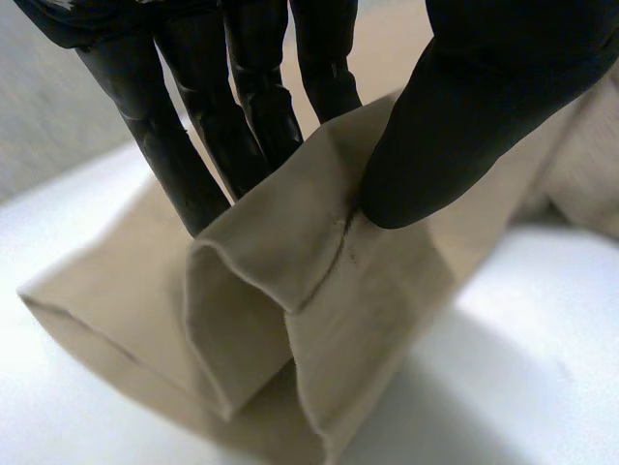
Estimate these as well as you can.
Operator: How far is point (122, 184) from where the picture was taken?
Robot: 48.7 centimetres
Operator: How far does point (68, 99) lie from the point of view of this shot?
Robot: 51.1 centimetres
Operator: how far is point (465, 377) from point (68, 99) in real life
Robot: 57.7 centimetres
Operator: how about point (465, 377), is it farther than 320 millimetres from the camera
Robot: nope
